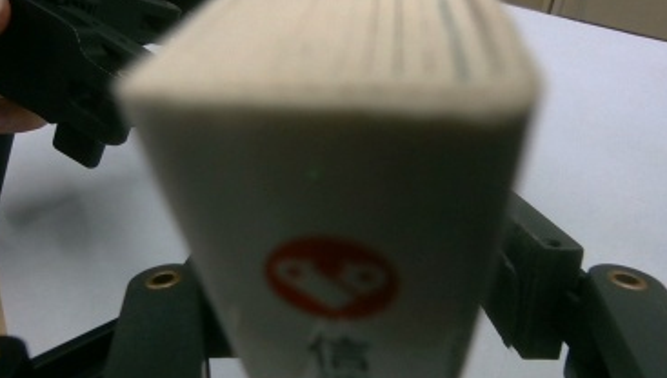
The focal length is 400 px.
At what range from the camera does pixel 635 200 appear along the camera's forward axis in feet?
0.642

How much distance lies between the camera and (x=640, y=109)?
0.264 m

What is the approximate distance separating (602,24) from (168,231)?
1668 mm

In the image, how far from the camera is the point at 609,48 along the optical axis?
1.131ft

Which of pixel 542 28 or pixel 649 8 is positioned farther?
pixel 649 8

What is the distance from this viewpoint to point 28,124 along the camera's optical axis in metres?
0.146

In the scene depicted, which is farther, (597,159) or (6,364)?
(597,159)

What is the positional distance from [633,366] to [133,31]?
210 mm

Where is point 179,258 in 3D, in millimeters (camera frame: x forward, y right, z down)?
(172, -67, 31)

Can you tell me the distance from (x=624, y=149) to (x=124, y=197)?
28.1 cm

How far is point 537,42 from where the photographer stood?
355 millimetres

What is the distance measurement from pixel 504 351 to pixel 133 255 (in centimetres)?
15.5

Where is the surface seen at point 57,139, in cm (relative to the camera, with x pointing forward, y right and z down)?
(14.1, -10.0, -1.8)

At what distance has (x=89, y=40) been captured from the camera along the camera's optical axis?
109mm

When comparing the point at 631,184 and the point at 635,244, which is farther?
the point at 631,184

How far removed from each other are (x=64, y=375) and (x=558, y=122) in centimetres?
27.5

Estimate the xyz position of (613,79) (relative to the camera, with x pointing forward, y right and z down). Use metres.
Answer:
(0.298, 0.213, -0.084)

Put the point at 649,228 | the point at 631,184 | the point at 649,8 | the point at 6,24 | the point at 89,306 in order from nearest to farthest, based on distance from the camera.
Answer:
the point at 6,24 → the point at 89,306 → the point at 649,228 → the point at 631,184 → the point at 649,8

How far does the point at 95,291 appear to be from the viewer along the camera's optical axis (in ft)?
0.526

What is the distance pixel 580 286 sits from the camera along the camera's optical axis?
0.069m

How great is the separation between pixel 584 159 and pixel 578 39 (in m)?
0.202

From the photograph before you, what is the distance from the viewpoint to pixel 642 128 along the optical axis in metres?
0.247

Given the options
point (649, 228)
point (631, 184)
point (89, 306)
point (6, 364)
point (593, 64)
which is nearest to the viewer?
point (6, 364)
